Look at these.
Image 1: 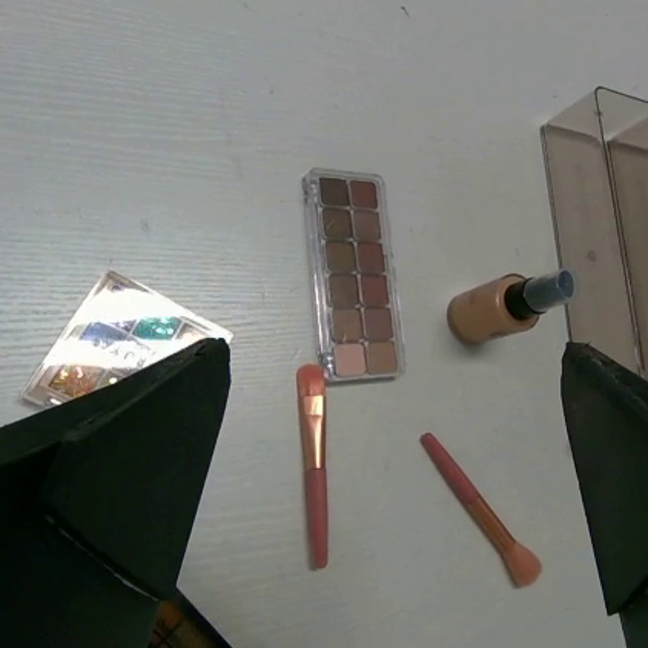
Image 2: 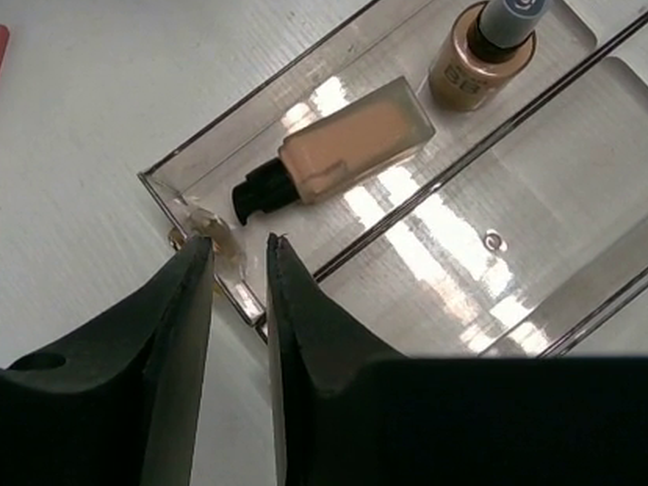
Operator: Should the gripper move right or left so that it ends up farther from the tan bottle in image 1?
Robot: left
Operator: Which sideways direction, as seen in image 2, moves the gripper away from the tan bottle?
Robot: left
